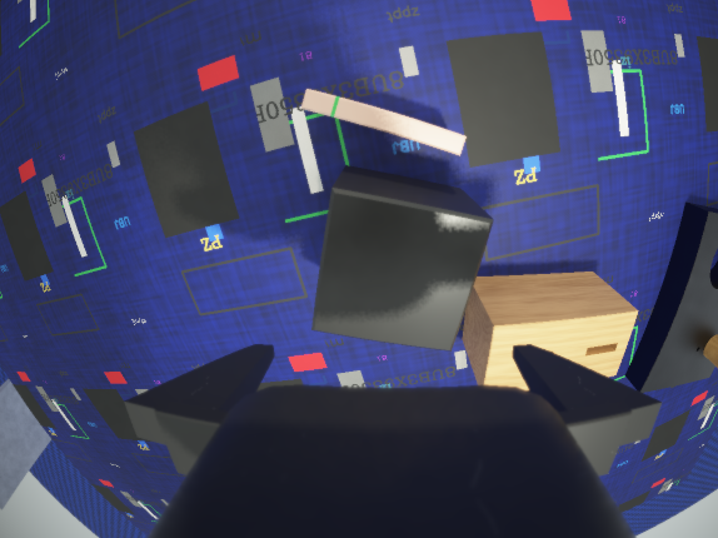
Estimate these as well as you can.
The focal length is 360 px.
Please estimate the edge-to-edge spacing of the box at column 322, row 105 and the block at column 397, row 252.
Approx. 2 cm
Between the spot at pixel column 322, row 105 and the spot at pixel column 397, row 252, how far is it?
Approx. 7 cm
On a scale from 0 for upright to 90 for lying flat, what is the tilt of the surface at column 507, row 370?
Approx. 90°
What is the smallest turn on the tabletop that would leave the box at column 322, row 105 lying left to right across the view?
Approx. 15°
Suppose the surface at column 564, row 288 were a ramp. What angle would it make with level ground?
Approx. 90°
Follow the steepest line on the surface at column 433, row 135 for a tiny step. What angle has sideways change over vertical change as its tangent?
Approx. 90°
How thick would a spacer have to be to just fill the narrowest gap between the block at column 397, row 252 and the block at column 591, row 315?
Approx. 2 cm
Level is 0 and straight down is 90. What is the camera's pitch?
Approx. 66°
